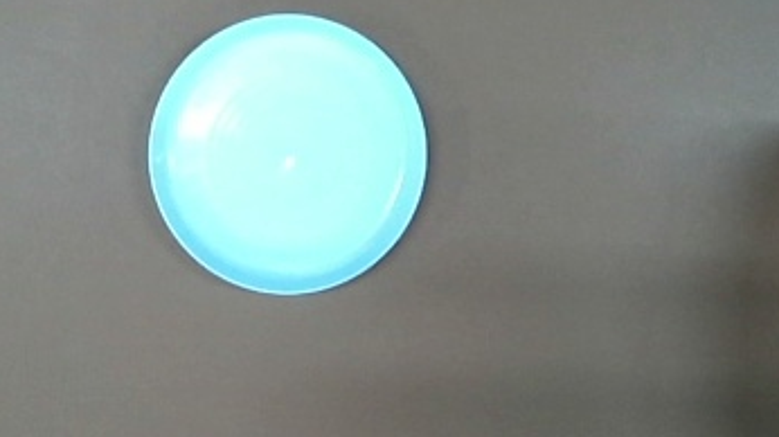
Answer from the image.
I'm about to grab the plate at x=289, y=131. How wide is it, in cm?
About 18.6 cm.
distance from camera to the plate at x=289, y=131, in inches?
About 23.3 in.
